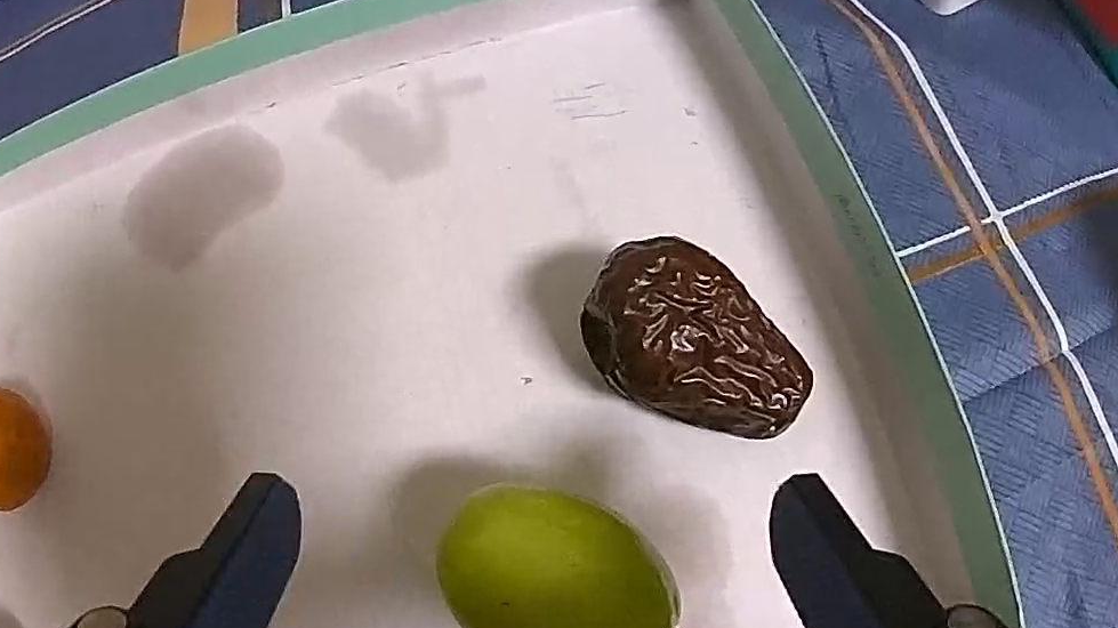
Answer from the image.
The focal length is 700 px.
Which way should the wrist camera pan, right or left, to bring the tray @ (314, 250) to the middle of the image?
left
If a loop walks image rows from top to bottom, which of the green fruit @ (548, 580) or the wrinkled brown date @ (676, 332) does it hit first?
the wrinkled brown date
